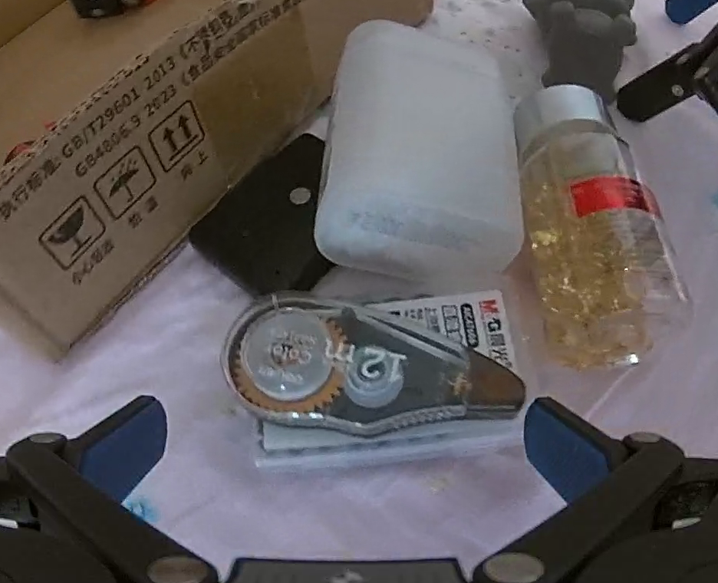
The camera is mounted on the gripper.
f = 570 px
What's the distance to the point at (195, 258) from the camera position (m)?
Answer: 0.208
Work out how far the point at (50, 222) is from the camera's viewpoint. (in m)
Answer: 0.153
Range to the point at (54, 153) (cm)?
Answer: 14.2
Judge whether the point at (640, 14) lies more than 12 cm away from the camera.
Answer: yep
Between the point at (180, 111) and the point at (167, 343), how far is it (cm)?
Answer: 7.9
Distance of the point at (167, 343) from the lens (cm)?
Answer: 19.1
